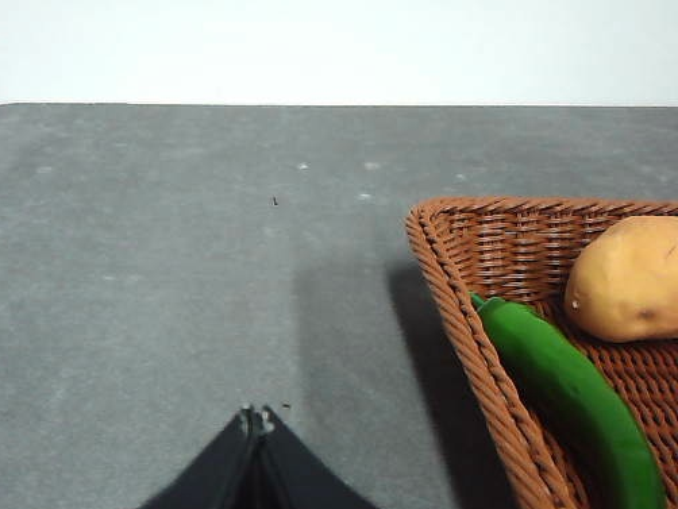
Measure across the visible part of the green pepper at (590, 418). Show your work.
Real size ≈ 3.2 cm
Endpoints: (557, 437), (623, 401)
Size in the image = √((623 − 557)² + (437 − 401)²) = 75 px
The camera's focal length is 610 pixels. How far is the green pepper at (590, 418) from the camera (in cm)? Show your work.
Depth = focal length × real size / size in the image = 610 × 3.2 / 75 = 26.0 cm
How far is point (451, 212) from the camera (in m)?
0.355
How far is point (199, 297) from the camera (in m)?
0.388
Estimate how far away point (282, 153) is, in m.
0.603
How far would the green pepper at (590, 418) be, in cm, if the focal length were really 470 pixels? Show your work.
Depth = focal length × real size / size in the image = 470 × 3.2 / 75 = 20.1 cm
